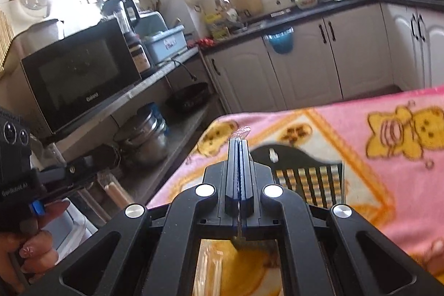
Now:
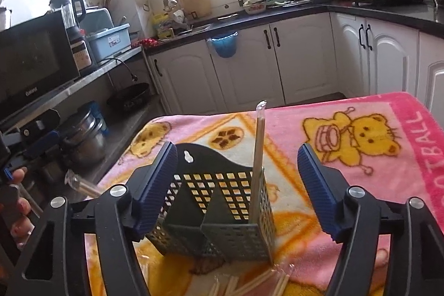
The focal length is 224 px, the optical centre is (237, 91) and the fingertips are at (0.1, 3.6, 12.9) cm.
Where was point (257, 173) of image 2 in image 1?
[340, 168]
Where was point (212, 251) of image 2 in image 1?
[287, 245]
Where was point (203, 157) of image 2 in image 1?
[288, 155]
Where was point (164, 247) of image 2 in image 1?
[239, 243]
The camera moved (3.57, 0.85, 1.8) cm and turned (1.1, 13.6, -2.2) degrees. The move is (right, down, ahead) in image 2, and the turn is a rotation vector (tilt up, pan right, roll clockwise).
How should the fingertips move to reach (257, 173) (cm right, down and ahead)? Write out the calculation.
Same point in image 1: (340, 168)
Lens distortion: too large to triangulate
Depth by eye: about 23.1 cm
Right of the camera: about 2.3 cm
Down from the camera: about 8.9 cm
From the fingertips = (right, down, depth) - fingertips = (2.3, 8.9, 23.1) - (0.1, 3.6, 12.9) = (2.2, 5.3, 10.2) cm
Between the fingers? no
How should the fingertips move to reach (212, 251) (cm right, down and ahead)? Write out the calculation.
Same point in image 1: (287, 245)
Lens distortion: too large to triangulate
Depth by eye: about 23.2 cm
Right of the camera: about -3.1 cm
Down from the camera: about 20.6 cm
From the fingertips = (right, down, depth) - fingertips = (-3.1, 20.6, 23.2) - (0.1, 3.6, 12.9) = (-3.2, 17.0, 10.3) cm
Between the fingers? no
